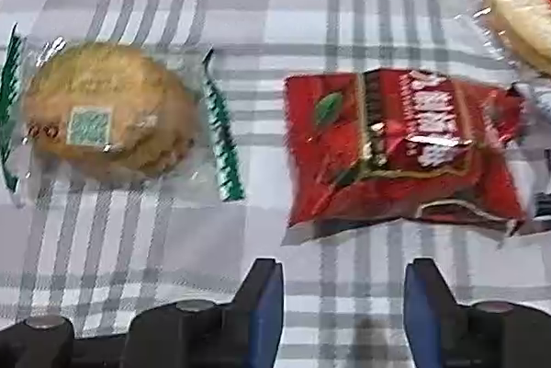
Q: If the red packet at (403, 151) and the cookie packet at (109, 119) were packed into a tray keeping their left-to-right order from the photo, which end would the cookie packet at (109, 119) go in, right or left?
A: Left.
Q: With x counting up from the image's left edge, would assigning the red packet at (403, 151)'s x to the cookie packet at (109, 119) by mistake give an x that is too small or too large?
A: Too large.
